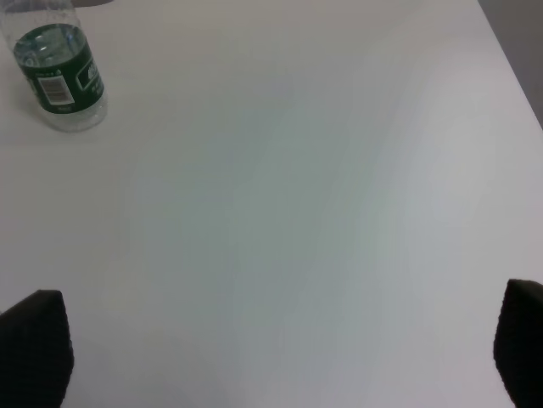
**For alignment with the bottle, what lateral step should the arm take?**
17.2 cm left.

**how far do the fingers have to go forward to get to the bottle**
30.6 cm.

